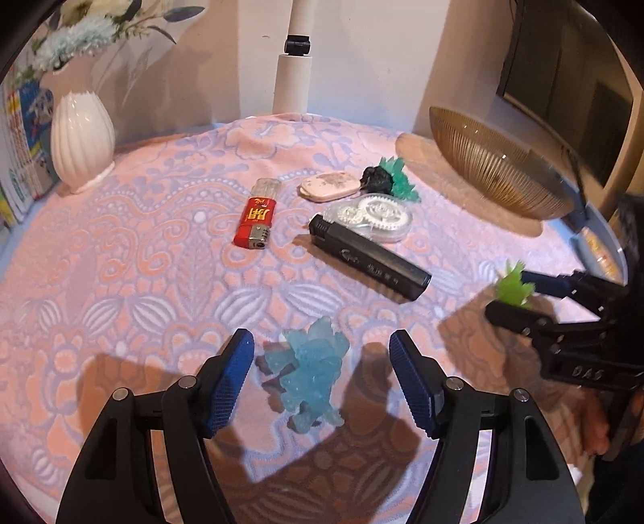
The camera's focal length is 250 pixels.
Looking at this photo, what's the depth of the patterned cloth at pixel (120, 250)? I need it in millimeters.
140 millimeters, roughly.
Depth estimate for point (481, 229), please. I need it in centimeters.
That's 21.5 centimeters.
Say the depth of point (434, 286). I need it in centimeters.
Its depth is about 15.8 centimeters.
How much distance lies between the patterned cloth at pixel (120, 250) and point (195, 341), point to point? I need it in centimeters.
They're about 10.1 centimeters apart.
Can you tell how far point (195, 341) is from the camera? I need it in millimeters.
About 113 millimeters.
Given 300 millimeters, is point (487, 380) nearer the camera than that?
Yes
